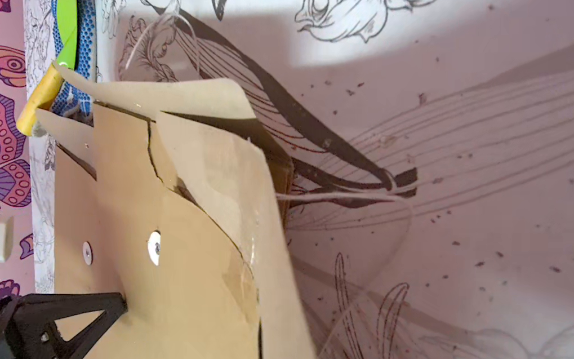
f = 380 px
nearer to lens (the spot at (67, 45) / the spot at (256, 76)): spot at (256, 76)
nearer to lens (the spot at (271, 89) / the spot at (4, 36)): spot at (271, 89)
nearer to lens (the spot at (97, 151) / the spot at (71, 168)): spot at (97, 151)
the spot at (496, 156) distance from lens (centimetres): 12.1
